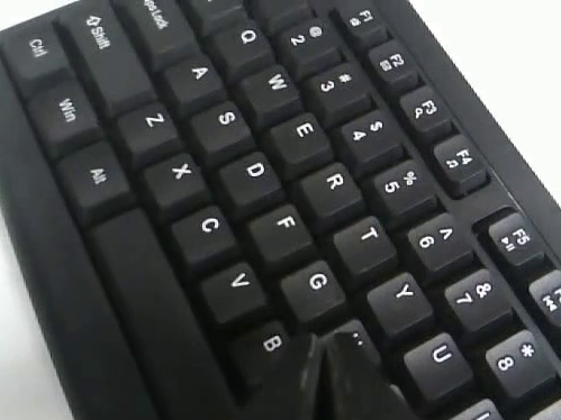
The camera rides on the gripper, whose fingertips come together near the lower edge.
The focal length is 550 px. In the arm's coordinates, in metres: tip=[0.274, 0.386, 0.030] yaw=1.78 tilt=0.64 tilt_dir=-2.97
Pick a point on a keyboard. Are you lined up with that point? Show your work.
Keyboard: pixel (229, 176)
Spot straight below the gripper: (317, 404)
Offset right in the image ~ -0.026 m
Offset up in the image ~ 0.063 m
Image right, in the arm's axes = (cos(yaw), sin(yaw)) = (cos(1.78), sin(1.78)) = (-0.208, 0.978)
Image up, in the arm's axes = (-sin(yaw), cos(yaw)) = (-0.978, -0.208)
Move = offset right * image right + offset up * image up = -0.026 * (-0.208, 0.978) + 0.063 * (-0.978, -0.208) = (-0.056, -0.039) m
Goal = tip + move = (0.274, 0.386) + (-0.056, -0.039) = (0.218, 0.347) m
Distance to move = sqrt((-0.056)**2 + (-0.039)**2) = 0.068 m
Lined up (within 0.02 m)? 0.068 >= 0.02, so no
